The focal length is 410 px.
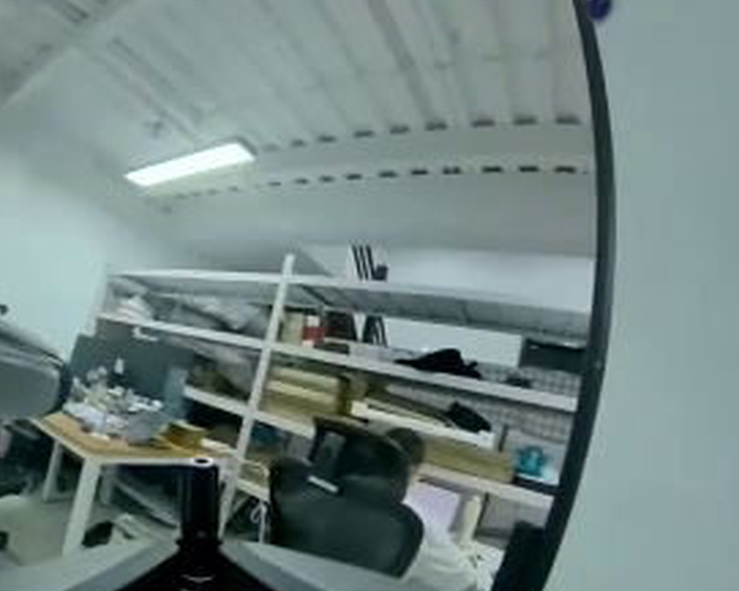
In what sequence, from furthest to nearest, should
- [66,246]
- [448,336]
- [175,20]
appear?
[448,336], [66,246], [175,20]

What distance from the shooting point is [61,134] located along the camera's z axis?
8.369 ft

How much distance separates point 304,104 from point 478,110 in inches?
39.91

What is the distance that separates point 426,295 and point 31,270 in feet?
9.031

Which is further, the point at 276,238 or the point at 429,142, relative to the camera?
the point at 276,238

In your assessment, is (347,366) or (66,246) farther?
(66,246)

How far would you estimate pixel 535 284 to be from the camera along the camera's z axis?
4.375 meters

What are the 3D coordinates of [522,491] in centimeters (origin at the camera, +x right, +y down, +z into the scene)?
(69.0, 79.6, 172.9)

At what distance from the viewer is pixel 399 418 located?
6.493ft

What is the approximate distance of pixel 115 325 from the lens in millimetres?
3086

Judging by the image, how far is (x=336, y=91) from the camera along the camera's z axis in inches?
92.93

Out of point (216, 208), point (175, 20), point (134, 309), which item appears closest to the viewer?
point (175, 20)

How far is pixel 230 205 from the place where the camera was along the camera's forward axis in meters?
3.660

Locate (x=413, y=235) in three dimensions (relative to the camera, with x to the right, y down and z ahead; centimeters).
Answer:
(31.8, -42.8, 312.9)

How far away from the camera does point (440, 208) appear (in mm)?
3022

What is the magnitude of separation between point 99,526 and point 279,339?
5.316ft

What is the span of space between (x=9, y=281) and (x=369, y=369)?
2573mm

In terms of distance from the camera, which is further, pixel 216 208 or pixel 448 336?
pixel 448 336

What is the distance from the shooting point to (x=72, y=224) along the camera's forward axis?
106.42 inches

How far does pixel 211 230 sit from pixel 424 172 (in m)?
1.947

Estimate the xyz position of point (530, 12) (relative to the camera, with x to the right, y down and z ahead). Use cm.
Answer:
(75.8, -117.7, 168.9)

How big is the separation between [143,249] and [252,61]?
85.52 inches

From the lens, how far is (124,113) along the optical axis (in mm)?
2525
